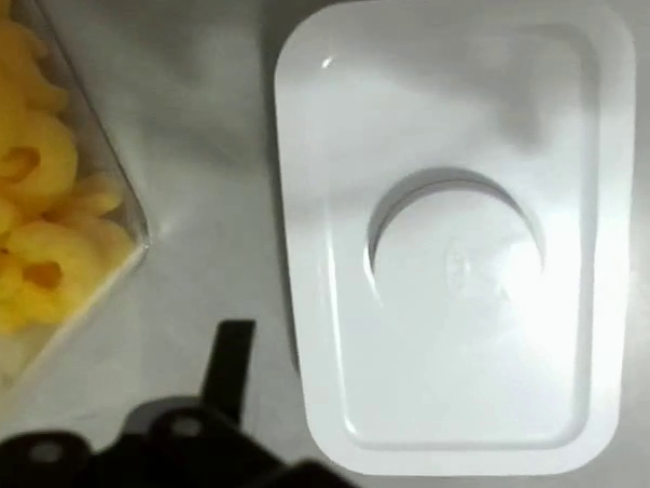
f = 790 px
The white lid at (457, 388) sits 29.9 cm from the camera.
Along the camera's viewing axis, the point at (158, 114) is 28.2 cm out.
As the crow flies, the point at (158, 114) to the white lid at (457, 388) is 14.9 cm.
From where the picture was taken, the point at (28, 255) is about 25.1 cm away.
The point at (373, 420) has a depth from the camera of 30.5 cm.
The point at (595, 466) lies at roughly 31.0 cm from the camera.
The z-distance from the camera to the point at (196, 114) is 28.0 cm.
